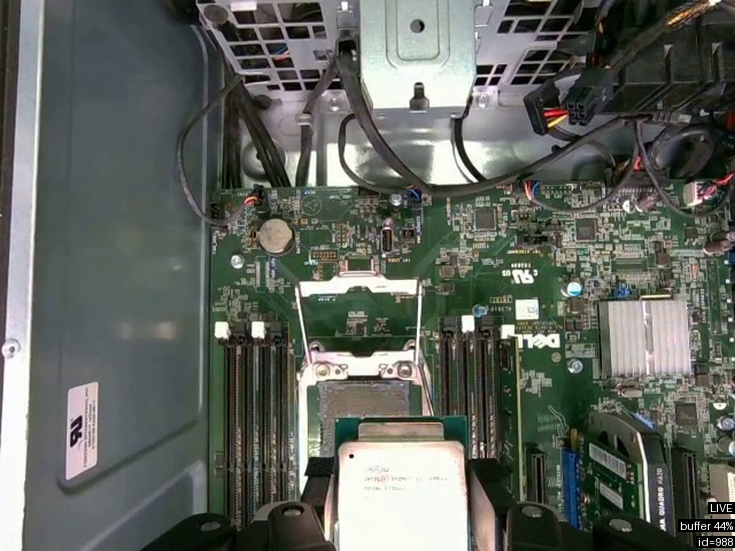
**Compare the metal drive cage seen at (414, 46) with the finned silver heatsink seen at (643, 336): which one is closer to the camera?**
metal drive cage

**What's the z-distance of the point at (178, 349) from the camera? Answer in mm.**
234

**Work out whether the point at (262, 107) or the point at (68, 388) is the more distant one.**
point at (262, 107)

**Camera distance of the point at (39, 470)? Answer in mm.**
137

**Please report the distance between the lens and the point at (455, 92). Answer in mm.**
189

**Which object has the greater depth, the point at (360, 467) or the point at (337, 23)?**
point at (337, 23)

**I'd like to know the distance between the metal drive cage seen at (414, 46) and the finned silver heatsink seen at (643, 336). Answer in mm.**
195

